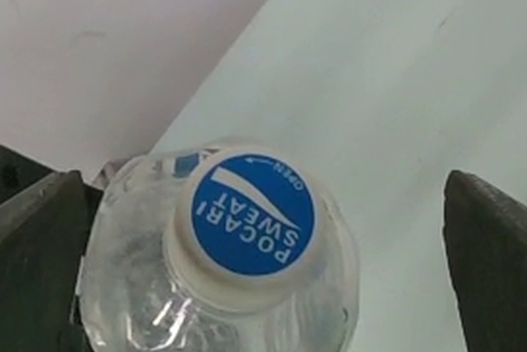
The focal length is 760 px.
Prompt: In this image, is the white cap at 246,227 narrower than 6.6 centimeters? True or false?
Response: true

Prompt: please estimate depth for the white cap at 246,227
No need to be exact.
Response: roughly 0.16 meters

